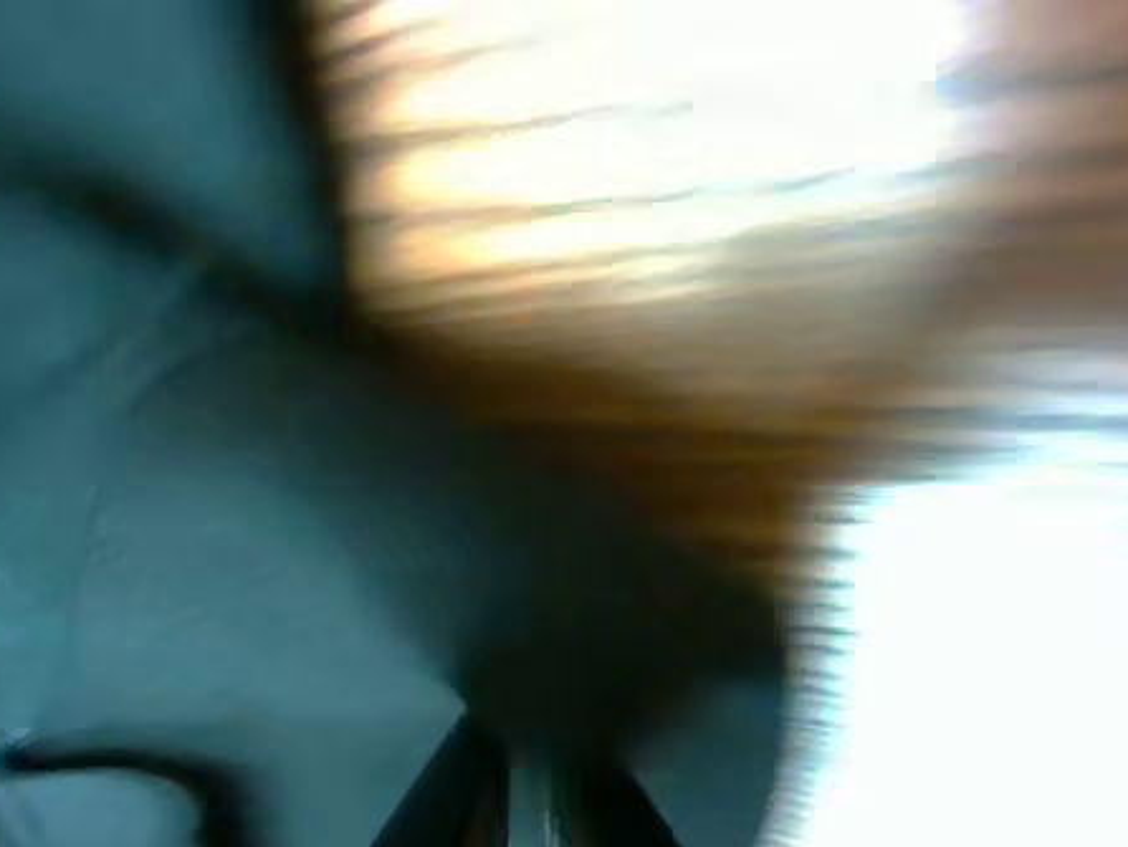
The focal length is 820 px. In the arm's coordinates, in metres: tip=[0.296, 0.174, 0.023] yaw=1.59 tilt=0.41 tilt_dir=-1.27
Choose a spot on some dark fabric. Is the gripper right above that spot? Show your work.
Dark fabric: at (102, 504)
Going straight down, the gripper lands at: (587, 628)
Offset right in the image ~ -0.083 m
Offset up in the image ~ 0.001 m
Image right, in the arm's axes = (cos(yaw), sin(yaw)) = (cos(1.59), sin(1.59)) = (-0.019, 1.000)
Image up, in the arm's axes = (-sin(yaw), cos(yaw)) = (-1.000, -0.019)
Move = offset right * image right + offset up * image up = -0.083 * (-0.019, 1.000) + 0.001 * (-1.000, -0.019) = (0.001, -0.083) m
Target = tip + move = (0.296, 0.174) + (0.001, -0.083) = (0.297, 0.091) m
Distance to move = sqrt(0.001**2 + (-0.083)**2) = 0.083 m
Lined up (within 0.02 m)? 0.083 >= 0.02, so no
